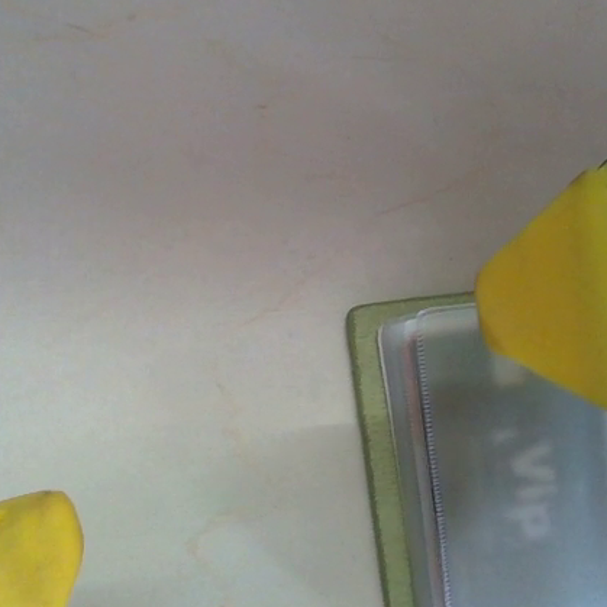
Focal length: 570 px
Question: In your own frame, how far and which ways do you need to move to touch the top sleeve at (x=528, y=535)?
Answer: 4.4 centimeters to the right, 4.7 centimeters down and 4.0 centimeters forward to get there.

